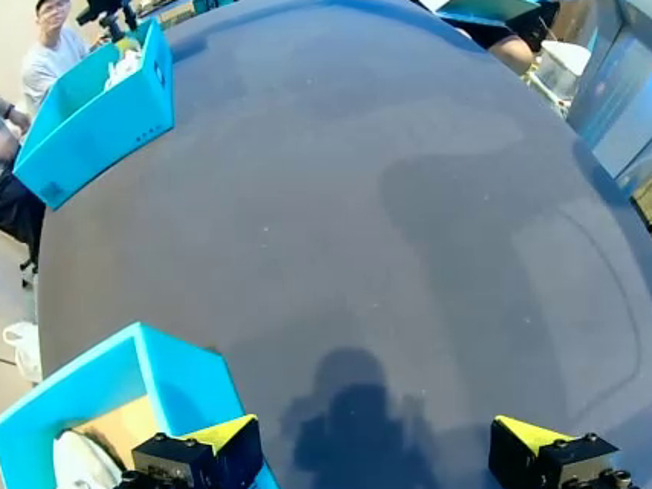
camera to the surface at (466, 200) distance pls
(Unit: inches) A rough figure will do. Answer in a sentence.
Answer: From the viewpoint of this photo, the surface at (466, 200) is 15 in away.
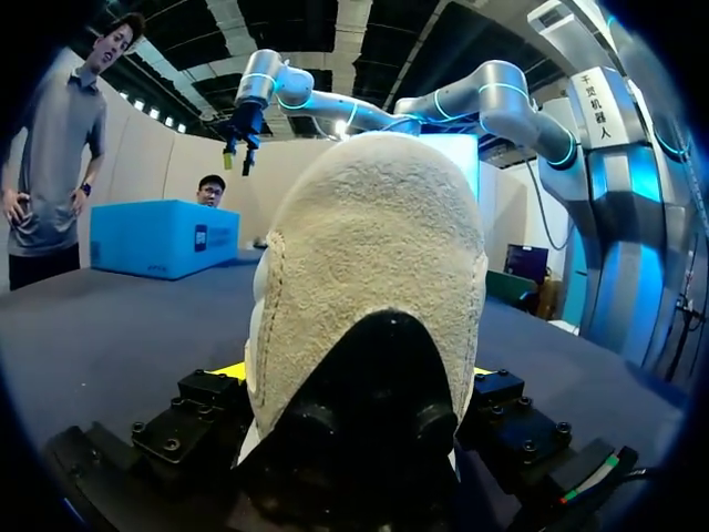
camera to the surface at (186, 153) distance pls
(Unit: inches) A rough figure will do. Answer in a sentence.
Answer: From the viewpoint of this photo, the surface at (186, 153) is 71 in away.
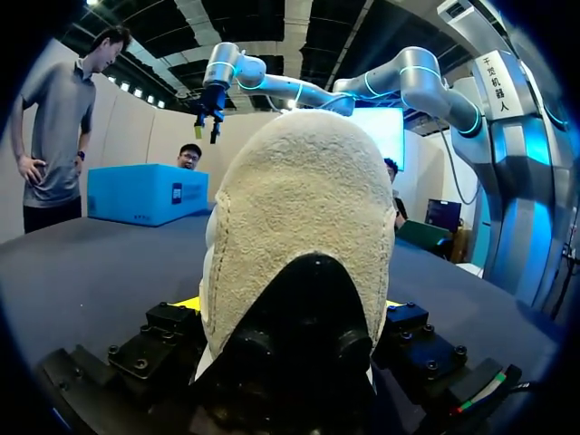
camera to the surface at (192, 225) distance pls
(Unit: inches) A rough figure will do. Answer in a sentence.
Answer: From the viewpoint of this photo, the surface at (192, 225) is 17 in away.
